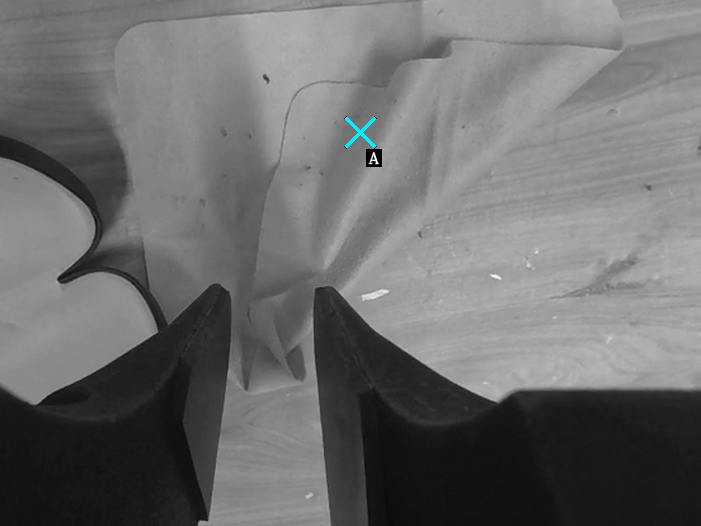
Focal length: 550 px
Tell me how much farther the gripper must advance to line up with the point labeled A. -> 1.4 inches
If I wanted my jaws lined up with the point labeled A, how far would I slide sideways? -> 1.0 inches right
